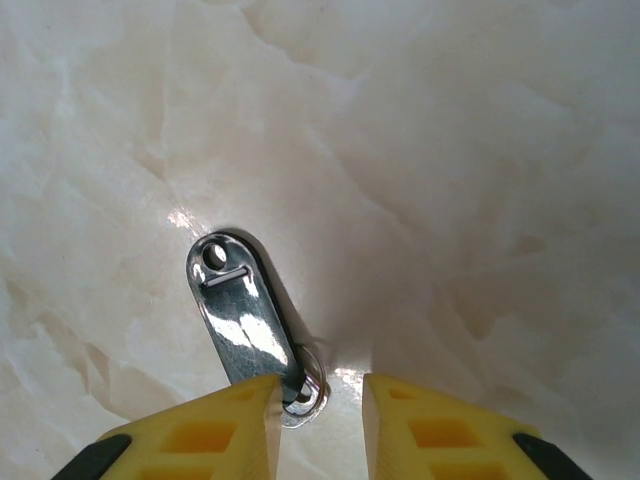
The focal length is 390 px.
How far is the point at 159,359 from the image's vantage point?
0.391 feet

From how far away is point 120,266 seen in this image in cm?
11.4

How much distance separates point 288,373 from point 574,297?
0.07m

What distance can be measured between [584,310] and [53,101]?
0.14 m

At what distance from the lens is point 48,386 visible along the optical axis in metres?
0.14

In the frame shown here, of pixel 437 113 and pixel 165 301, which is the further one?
pixel 165 301

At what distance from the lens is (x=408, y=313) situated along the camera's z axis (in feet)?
0.30

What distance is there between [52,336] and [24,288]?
0.061 ft

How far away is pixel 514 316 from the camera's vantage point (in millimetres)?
83

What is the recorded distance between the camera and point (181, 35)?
0.09 metres

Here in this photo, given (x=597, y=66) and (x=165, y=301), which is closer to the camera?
(x=597, y=66)

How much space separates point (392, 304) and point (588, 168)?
0.05 metres

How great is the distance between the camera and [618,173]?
0.07m

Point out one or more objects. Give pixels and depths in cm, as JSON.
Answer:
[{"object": "key", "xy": [240, 320], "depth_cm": 10.3}, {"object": "tabletop", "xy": [480, 150], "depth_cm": 7.7}]

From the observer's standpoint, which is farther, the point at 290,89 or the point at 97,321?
the point at 97,321

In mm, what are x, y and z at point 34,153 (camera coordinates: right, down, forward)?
(-83, -26, 113)

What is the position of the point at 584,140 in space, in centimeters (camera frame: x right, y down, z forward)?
(4.8, -1.9, 7.1)

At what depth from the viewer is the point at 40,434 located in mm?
150
